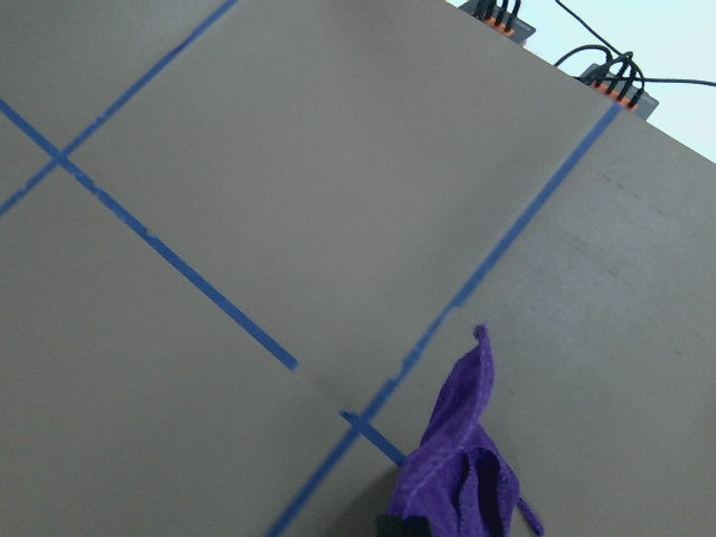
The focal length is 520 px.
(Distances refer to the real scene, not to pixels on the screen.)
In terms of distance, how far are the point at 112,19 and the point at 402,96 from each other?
0.34 meters

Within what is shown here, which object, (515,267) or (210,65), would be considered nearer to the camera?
(515,267)

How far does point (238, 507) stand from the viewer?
0.41m

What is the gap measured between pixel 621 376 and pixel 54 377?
0.48 m

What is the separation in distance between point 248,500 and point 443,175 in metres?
0.34

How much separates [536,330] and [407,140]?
220 millimetres

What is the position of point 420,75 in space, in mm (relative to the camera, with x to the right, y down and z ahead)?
(63, -199, 539)

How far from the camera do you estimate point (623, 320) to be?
44.7 centimetres

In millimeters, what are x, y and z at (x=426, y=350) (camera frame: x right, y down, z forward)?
(58, 72, 445)

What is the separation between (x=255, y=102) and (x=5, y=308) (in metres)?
0.31

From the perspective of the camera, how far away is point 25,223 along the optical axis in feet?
1.64

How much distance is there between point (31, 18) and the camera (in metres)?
0.58

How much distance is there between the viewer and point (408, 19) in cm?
56.3

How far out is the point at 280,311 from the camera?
1.513 feet

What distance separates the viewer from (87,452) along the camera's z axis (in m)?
0.43

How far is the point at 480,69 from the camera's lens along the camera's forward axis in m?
0.54

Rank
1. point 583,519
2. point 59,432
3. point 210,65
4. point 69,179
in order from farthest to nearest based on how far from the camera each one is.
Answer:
point 210,65
point 69,179
point 59,432
point 583,519

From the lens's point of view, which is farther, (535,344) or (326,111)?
(326,111)

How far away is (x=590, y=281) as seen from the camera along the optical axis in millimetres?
460

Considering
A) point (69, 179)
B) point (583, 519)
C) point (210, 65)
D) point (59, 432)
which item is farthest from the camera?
point (210, 65)

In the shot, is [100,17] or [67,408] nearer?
[67,408]

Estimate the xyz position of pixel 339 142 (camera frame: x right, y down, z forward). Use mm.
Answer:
(-20, -124, 516)

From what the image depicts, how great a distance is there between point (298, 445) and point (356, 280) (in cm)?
14.9
